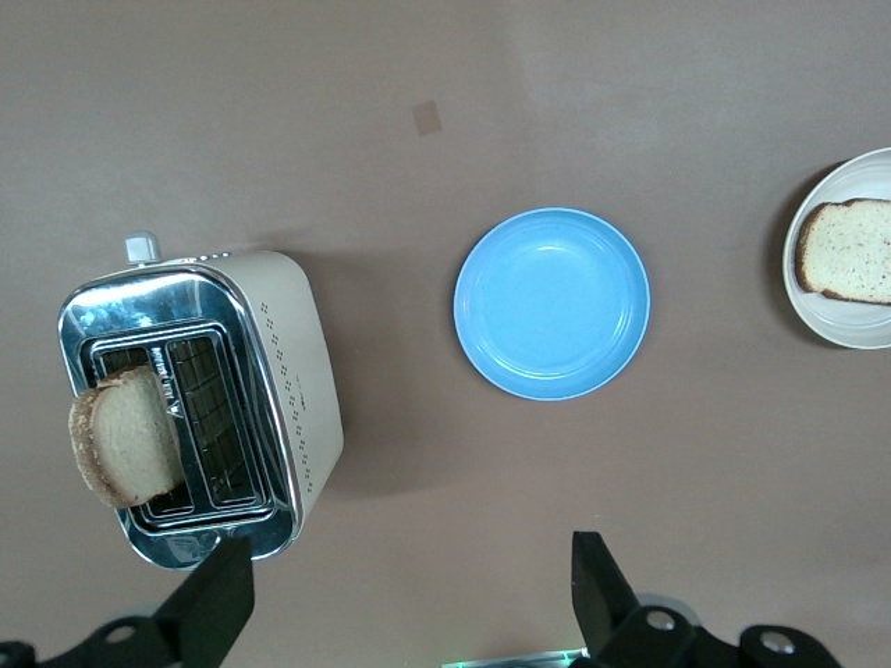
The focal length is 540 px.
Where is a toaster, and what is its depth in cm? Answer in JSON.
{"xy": [224, 326], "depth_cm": 39.7}
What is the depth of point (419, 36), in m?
0.517
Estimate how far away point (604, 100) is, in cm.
52.6
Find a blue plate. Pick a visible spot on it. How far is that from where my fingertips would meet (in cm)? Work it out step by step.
Where the fingertips would meet: pixel (416, 543), depth ≈ 16.4 cm
Blue plate: pixel (552, 292), depth ≈ 56.1 cm
Forward = object depth - fingertip depth = 56.1 - 16.4 = 39.7 cm
Right of the fingertips ≈ 11.6 cm
Down from the fingertips ≈ -11.1 cm
Distance = sqrt(forward^2 + right^2 + down^2) = sqrt(39.7^2 + 11.6^2 + (-11.1)^2) = 42.8 cm
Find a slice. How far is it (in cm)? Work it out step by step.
Position in the image: (121, 427)
Edge pixels: (103, 379), (144, 501)
Apparent span = sqrt((144 - 103)^2 + (501 - 379)^2) = 129 px
Real span ≈ 9.6 cm
Distance from the camera = focal length * real span / apparent span = 540 * 9.6 / 129 = 40.2 cm
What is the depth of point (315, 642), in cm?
67.4
